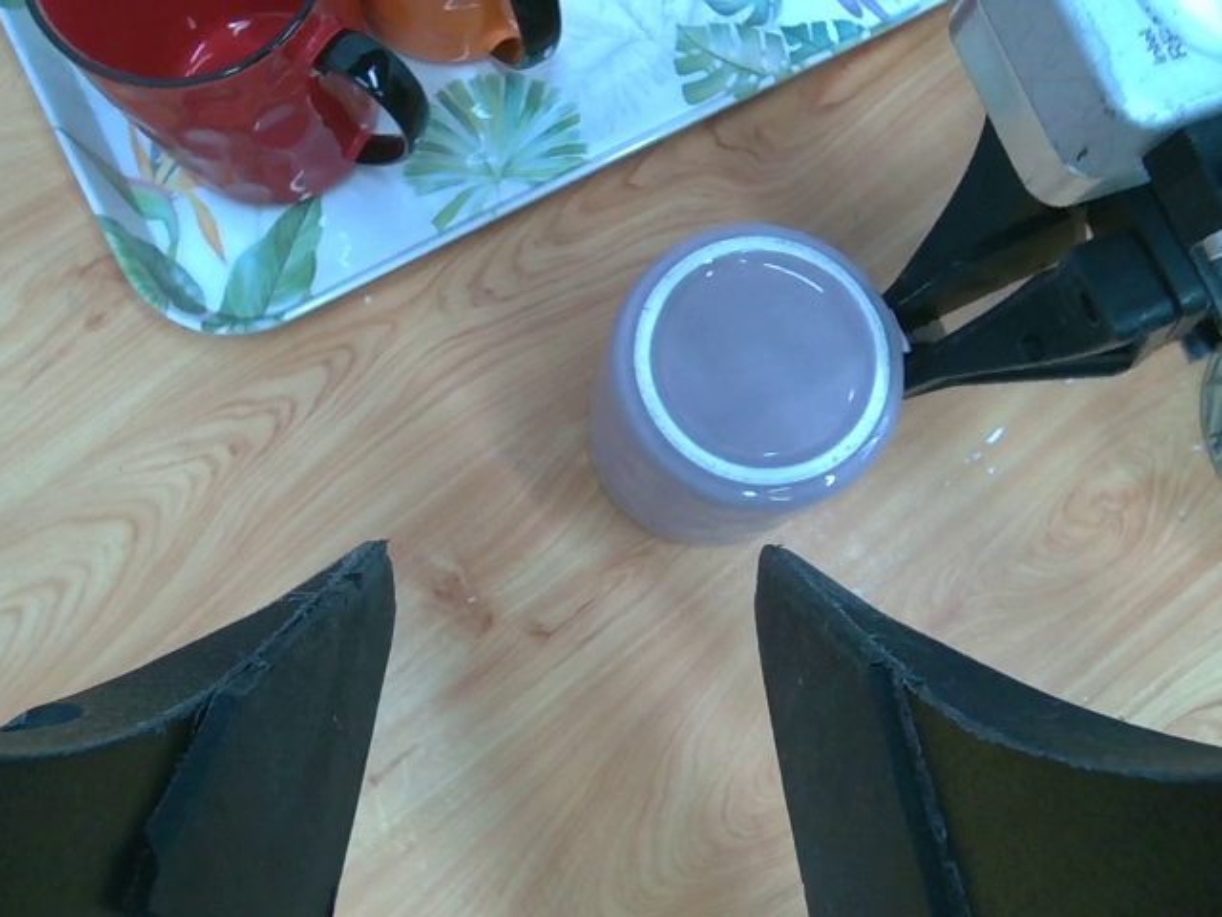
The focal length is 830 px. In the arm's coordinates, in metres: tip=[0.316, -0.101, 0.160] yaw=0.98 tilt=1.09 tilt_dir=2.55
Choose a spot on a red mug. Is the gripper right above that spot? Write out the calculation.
Red mug: pixel (247, 81)
Going straight down, the gripper lands at: (573, 600)
Gap right in the image ≈ -0.094 m
Gap up in the image ≈ 0.140 m
Image right, in the arm's axes = (cos(yaw), sin(yaw)) = (cos(0.98), sin(0.98)) = (0.557, 0.830)
Image up, in the arm's axes = (-sin(yaw), cos(yaw)) = (-0.830, 0.557)
Move = gap right × image right + gap up × image up = -0.094 × (0.557, 0.830) + 0.140 × (-0.830, 0.557) = (-0.169, 0.000) m
Target = tip + move = (0.316, -0.101) + (-0.169, 0.000) = (0.147, -0.101) m
Length of the move = √((-0.169)² + 0.000²) = 0.169 m
Lined up (within 0.02 m)? 0.169 ≥ 0.02, so no
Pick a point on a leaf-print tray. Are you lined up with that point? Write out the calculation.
Leaf-print tray: pixel (235, 266)
Going straight down, the gripper lands at: (573, 600)
Gap right in the image ≈ -0.129 m
Gap up in the image ≈ 0.122 m
Image right, in the arm's axes = (cos(yaw), sin(yaw)) = (cos(0.98), sin(0.98)) = (0.557, 0.830)
Image up, in the arm's axes = (-sin(yaw), cos(yaw)) = (-0.830, 0.557)
Move = gap right × image right + gap up × image up = -0.129 × (0.557, 0.830) + 0.122 × (-0.830, 0.557) = (-0.173, -0.039) m
Target = tip + move = (0.316, -0.101) + (-0.173, -0.039) = (0.143, -0.140) m
Length of the move = √((-0.173)² + (-0.039)²) = 0.177 m
Lined up (within 0.02 m)? 0.177 ≥ 0.02, so no
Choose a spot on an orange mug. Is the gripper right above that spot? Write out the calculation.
Orange mug: pixel (472, 39)
Going straight down, the gripper lands at: (573, 600)
Gap right in the image ≈ -0.040 m
Gap up in the image ≈ 0.203 m
Image right, in the arm's axes = (cos(yaw), sin(yaw)) = (cos(0.98), sin(0.98)) = (0.557, 0.830)
Image up, in the arm's axes = (-sin(yaw), cos(yaw)) = (-0.830, 0.557)
Move = gap right × image right + gap up × image up = -0.040 × (0.557, 0.830) + 0.203 × (-0.830, 0.557) = (-0.191, 0.080) m
Target = tip + move = (0.316, -0.101) + (-0.191, 0.080) = (0.125, -0.021) m
Length of the move = √((-0.191)² + 0.080²) = 0.207 m
Lined up (within 0.02 m)? 0.207 ≥ 0.02, so no
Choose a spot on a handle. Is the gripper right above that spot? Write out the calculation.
Handle: pixel (354, 56)
Going straight down, the gripper lands at: (573, 600)
Gap right in the image ≈ -0.066 m
Gap up in the image ≈ 0.150 m
Image right, in the arm's axes = (cos(yaw), sin(yaw)) = (cos(0.98), sin(0.98)) = (0.557, 0.830)
Image up, in the arm's axes = (-sin(yaw), cos(yaw)) = (-0.830, 0.557)
Move = gap right × image right + gap up × image up = -0.066 × (0.557, 0.830) + 0.150 × (-0.830, 0.557) = (-0.161, 0.029) m
Target = tip + move = (0.316, -0.101) + (-0.161, 0.029) = (0.155, -0.072) m
Length of the move = √((-0.161)² + 0.029²) = 0.164 m
Lined up (within 0.02 m)? 0.164 ≥ 0.02, so no
